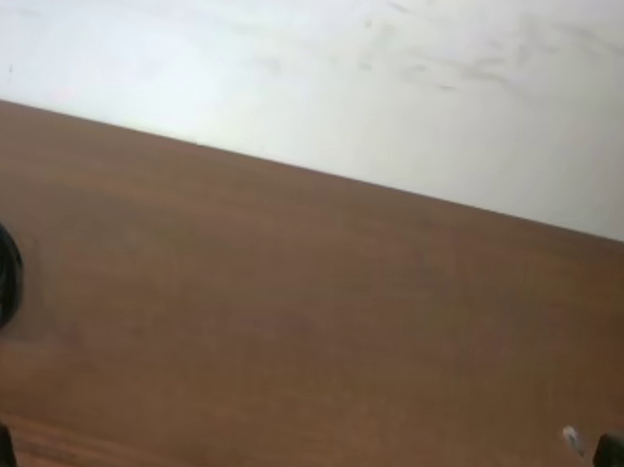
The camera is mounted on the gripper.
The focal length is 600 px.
The distance between the lens and point (433, 364) is 15 in.
From the look of it, point (234, 245) is 18 in from the camera.
Of point (345, 311) and point (582, 219), the one in front from the camera's view is point (345, 311).
